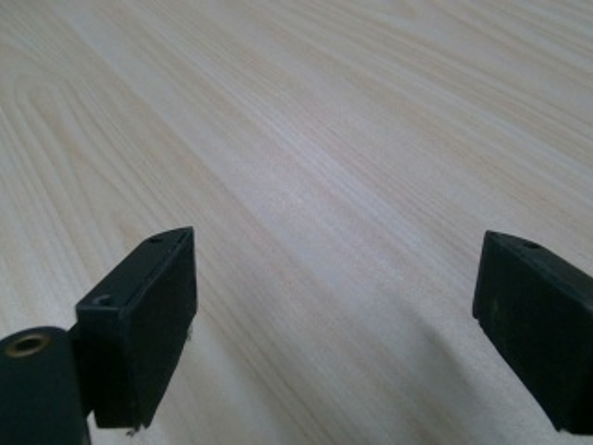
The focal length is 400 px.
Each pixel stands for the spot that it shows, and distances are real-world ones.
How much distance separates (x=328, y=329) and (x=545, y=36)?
0.170 m

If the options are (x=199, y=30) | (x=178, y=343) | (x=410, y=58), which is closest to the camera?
(x=178, y=343)

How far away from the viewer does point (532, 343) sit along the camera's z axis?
3.02 inches

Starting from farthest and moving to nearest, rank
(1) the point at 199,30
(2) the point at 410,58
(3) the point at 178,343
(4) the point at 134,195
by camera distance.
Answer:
(1) the point at 199,30 → (2) the point at 410,58 → (4) the point at 134,195 → (3) the point at 178,343

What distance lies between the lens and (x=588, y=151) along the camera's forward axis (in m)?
0.148

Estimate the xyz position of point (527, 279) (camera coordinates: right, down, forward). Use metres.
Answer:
(0.045, 0.011, 0.078)

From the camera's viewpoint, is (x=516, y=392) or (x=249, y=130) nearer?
(x=516, y=392)

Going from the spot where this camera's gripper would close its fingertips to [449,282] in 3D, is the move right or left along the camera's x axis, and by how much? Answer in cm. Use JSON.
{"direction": "right", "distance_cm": 3.9}

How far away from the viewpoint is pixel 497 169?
147 mm

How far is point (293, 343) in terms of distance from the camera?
0.120m

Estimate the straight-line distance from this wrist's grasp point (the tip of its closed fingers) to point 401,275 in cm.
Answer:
3.2

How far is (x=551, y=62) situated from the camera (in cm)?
17.5

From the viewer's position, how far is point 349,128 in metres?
0.164

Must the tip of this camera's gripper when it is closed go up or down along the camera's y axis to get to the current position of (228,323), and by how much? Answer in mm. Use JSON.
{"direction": "down", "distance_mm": 25}

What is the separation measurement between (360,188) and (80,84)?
0.146m

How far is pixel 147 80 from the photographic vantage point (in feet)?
0.625

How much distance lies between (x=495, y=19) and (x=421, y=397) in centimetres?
18.0

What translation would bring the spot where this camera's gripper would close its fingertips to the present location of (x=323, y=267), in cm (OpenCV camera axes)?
(0.0, 0.8, 2.0)

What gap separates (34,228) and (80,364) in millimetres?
109

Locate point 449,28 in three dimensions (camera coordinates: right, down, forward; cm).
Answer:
(7.4, -9.3, 19.3)

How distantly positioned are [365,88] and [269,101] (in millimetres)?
43

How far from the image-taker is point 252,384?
0.115 meters

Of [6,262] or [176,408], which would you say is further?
[6,262]

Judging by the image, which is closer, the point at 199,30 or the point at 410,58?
the point at 410,58

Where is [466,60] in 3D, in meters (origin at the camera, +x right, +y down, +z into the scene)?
(0.076, -0.073, 0.180)

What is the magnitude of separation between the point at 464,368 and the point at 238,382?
64mm

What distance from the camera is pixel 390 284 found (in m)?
0.127
